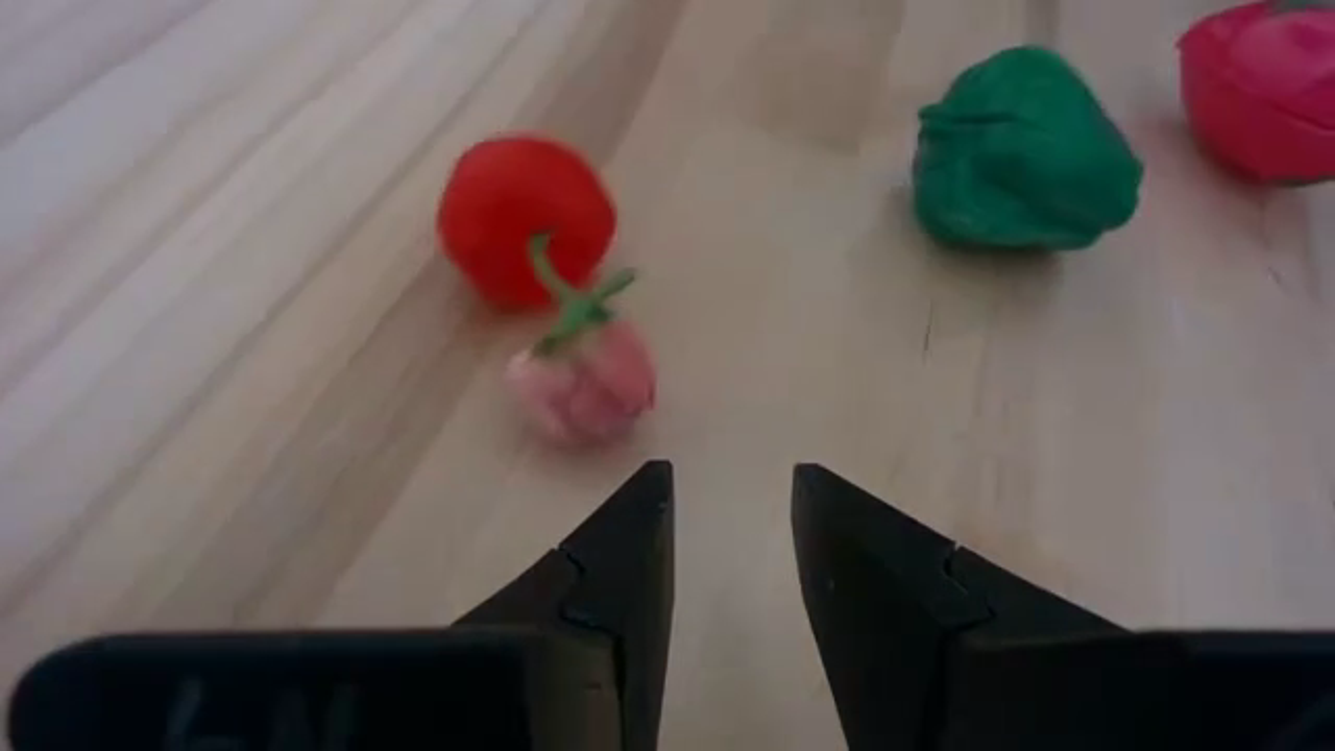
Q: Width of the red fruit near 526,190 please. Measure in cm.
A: 3.8 cm
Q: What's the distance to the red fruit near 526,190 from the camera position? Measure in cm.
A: 14.4 cm
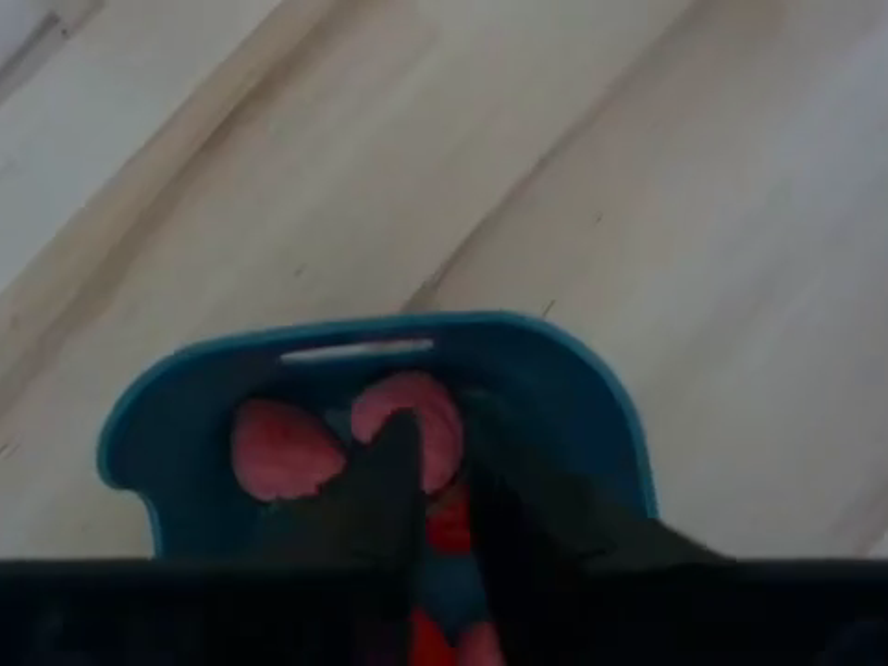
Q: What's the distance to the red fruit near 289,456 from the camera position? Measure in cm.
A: 14.3 cm
